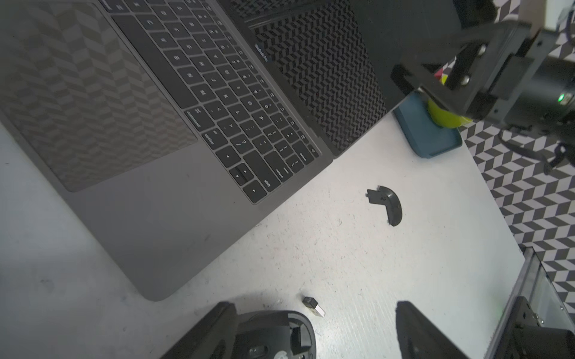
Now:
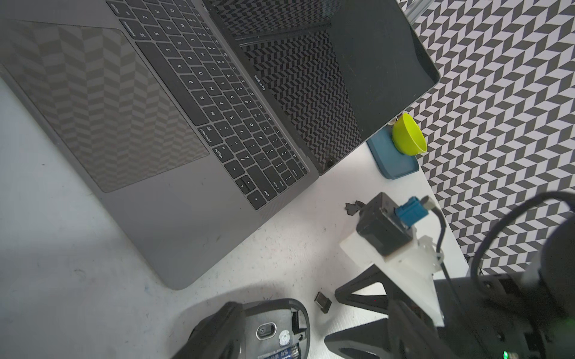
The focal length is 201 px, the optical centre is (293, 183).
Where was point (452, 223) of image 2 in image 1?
[504, 207]
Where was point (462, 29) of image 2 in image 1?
out of view
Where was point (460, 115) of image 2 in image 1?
hidden
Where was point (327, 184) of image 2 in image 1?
[344, 168]
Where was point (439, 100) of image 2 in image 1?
hidden
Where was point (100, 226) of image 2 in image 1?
[69, 230]
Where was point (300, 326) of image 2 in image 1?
[302, 343]
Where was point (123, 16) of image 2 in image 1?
out of view
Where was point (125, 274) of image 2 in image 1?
[98, 284]
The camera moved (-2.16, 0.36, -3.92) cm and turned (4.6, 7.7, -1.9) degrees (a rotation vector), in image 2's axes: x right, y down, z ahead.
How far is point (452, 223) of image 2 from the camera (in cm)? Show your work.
In image 1: (504, 207)
Lens distortion: small
Without the rotation = (504, 207) rotated by (-4.6, -7.7, 1.9) degrees = (455, 226)
Disparity in x = 455 - 452 = 3 px, too small to triangulate
Depth by eye ~ 65.4 cm
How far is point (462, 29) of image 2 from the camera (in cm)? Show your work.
In image 1: out of view, so can't triangulate
Depth by eye ~ 55.2 cm
